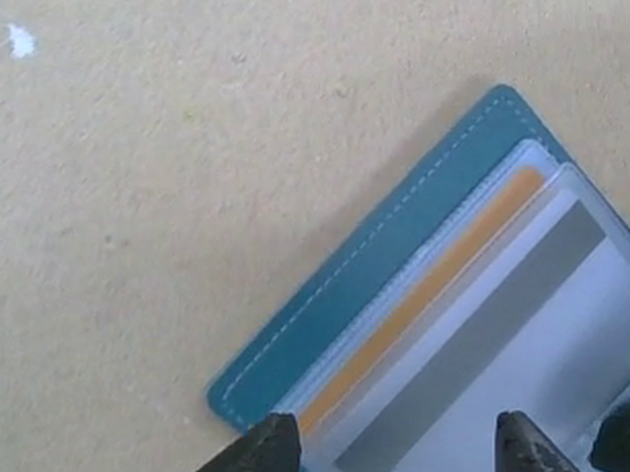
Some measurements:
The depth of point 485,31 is 8in.
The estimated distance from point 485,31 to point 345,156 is 2in.
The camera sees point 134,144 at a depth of 7in.
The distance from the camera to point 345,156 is 8in.
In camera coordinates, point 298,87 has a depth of 8in.
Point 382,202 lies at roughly 8in from the camera.
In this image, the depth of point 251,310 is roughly 8in.
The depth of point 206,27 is 7in.
